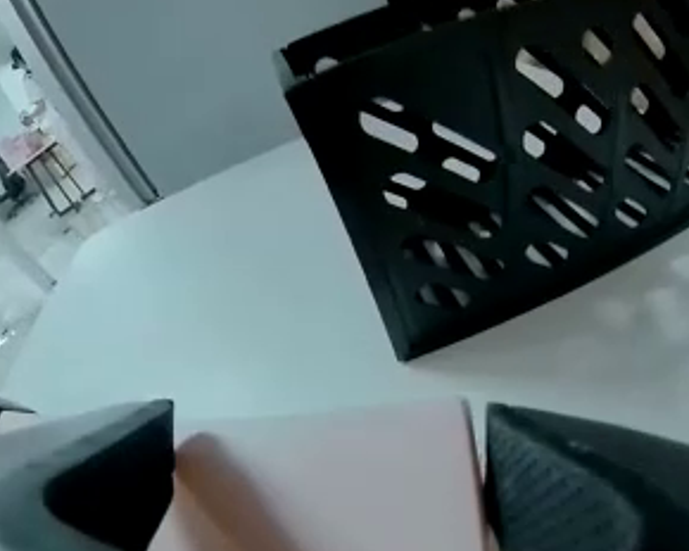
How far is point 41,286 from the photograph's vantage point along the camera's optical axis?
243.3cm

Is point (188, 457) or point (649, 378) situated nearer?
point (188, 457)

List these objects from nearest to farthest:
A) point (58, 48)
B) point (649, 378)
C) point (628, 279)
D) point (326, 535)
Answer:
point (326, 535)
point (649, 378)
point (628, 279)
point (58, 48)

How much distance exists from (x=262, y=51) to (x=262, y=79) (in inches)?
1.74

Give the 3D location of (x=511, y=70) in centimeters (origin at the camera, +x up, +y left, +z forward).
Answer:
(5.4, -4.6, 8.3)

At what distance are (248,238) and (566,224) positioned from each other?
0.745 ft

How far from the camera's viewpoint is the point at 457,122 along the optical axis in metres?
0.091

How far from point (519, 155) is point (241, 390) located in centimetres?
16.9

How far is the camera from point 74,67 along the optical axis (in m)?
0.406

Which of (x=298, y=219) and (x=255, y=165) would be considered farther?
(x=255, y=165)

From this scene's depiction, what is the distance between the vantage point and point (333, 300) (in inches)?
8.17

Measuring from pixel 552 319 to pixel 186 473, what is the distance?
0.155m

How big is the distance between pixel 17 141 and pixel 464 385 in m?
4.487

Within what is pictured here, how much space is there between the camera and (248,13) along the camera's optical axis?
42.6cm

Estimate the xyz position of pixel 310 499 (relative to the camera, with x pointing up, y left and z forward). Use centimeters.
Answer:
(-5.2, 0.7, 7.7)

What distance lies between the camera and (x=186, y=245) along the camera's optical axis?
312 mm

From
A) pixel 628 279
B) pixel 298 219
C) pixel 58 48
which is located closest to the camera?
pixel 628 279

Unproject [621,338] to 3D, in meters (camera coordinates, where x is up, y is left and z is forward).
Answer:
(-0.029, -0.119, 0.135)

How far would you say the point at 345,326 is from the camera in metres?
0.192

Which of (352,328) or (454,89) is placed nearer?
(454,89)

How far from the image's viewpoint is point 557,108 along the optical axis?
0.093 m

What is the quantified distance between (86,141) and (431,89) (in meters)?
0.610

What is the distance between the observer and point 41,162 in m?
2.968
